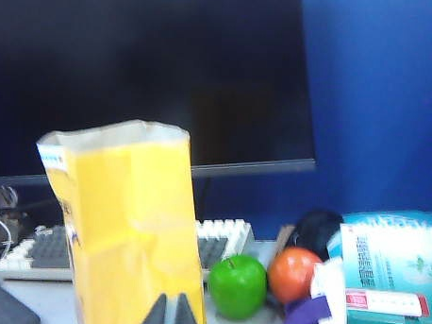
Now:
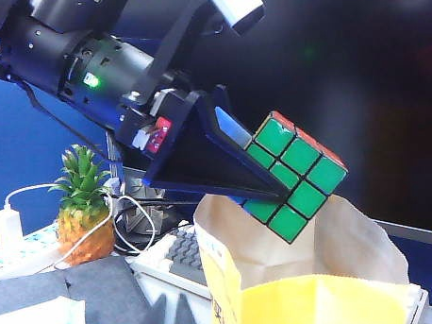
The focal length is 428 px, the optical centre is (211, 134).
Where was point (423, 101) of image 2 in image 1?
[212, 66]
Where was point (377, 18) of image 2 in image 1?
[170, 9]
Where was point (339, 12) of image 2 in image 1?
[142, 7]
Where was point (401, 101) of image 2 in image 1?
[197, 69]
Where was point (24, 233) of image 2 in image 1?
out of view
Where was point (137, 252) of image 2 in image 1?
out of view
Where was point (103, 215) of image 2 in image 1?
out of view
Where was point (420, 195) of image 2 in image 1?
[223, 138]
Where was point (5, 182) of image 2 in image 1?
out of view
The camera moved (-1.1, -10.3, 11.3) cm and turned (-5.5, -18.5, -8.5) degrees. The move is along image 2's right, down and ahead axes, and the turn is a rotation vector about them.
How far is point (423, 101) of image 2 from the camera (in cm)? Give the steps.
Same point in image 1: (212, 66)
Lens distortion: small
With the camera's turn undone = (212, 66) rotated by (5.5, 18.5, 8.5) degrees = (371, 29)
Disparity in y = 29 - 101 = -72 px
Pixels from centre = 29 - 134 = -105 px
Depth = (focal length * move down - pixels from centre * move ahead) / disparity = (428 * (-10.3) - (-105) * 11.3) / (-72) = (-4408.4 - (-1186.5)) / (-72) = -3221.9 / (-72) = 44.7 cm
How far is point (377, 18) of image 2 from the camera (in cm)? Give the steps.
Same point in image 1: (170, 9)
Lens distortion: small
With the camera's turn undone = (170, 9) rotated by (5.5, 18.5, 8.5) degrees = (334, -36)
Disparity in y = -36 - 18 = -54 px
Pixels from centre = -36 - 134 = -170 px
Depth = (focal length * move down - pixels from centre * move ahead) / disparity = (428 * (-10.3) - (-170) * 11.3) / (-54) = (-4408.4 - (-1921)) / (-54) = -2487.4 / (-54) = 46.1 cm
